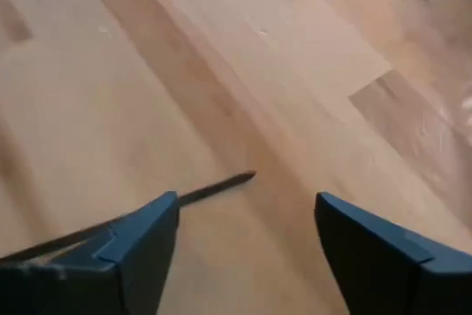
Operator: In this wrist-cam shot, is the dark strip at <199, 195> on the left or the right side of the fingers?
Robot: Left!
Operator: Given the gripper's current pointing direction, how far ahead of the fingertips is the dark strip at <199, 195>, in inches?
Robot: Around 1.1 inches forward.
